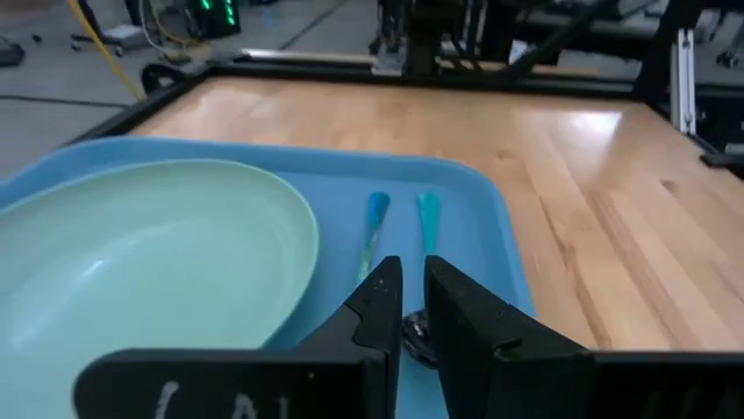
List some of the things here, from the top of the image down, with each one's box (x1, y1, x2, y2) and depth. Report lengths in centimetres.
1. blue tray: [0, 137, 534, 419]; 32.4 cm
2. light green plate: [0, 161, 319, 419]; 29.8 cm
3. teal handled spoon: [357, 192, 391, 284]; 35.4 cm
4. teal handled spoon: [402, 193, 441, 368]; 23.0 cm
5. blue handled utensil: [417, 193, 439, 256]; 35.4 cm

